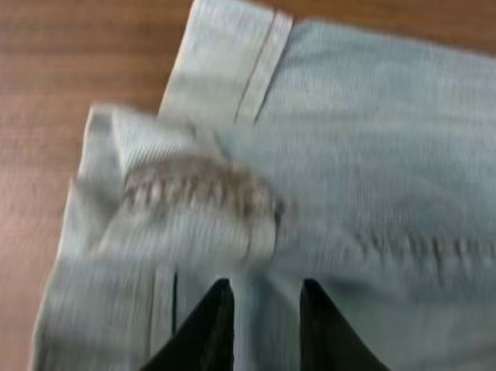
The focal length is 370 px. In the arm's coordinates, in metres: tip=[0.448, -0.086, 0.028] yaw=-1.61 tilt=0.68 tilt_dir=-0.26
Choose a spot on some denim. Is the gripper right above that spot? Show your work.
Denim: pixel (441, 158)
Spot straight below the gripper: (248, 281)
Error right in the picture ≈ 0.079 m
Error up in the picture ≈ 0.049 m
Picture right, in the arm's axes = (cos(yaw), sin(yaw)) = (cos(-1.61), sin(-1.61)) = (-0.039, -0.999)
Picture up, in the arm's axes = (-sin(yaw), cos(yaw)) = (0.999, -0.039)
Move = error right × picture right + error up × picture up = 0.079 × (-0.039, -0.999) + 0.049 × (0.999, -0.039) = (0.046, -0.081) m
Goal = tip + move = (0.448, -0.086) + (0.046, -0.081) = (0.494, -0.167) m
Distance to move = √(0.046² + (-0.081)²) = 0.093 m
Lined up (within 0.02 m)? 0.093 ≥ 0.02, so no
